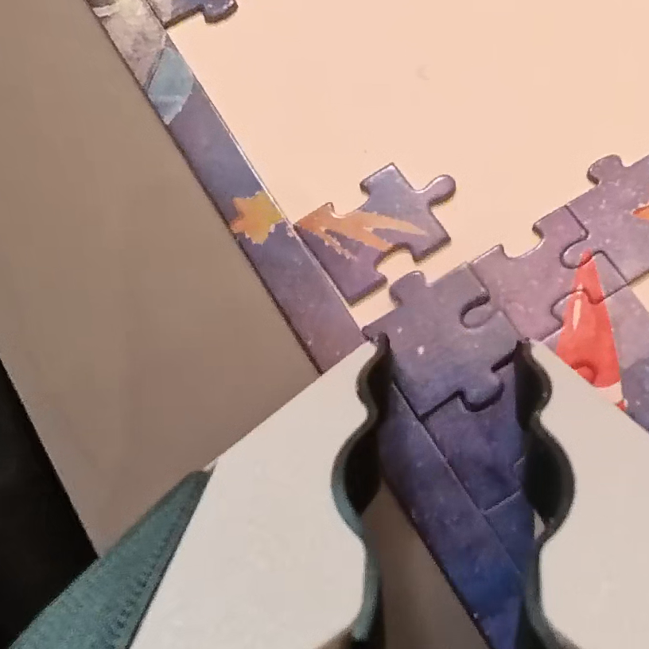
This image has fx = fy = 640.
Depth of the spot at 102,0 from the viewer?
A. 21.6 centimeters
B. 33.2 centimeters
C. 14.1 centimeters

A. 21.6 centimeters

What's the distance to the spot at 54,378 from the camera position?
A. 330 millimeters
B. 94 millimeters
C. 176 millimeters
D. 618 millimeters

C. 176 millimeters

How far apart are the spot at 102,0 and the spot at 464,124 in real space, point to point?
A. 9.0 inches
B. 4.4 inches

B. 4.4 inches

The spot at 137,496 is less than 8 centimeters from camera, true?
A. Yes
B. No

B. No

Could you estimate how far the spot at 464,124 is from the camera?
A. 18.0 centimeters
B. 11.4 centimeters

A. 18.0 centimeters

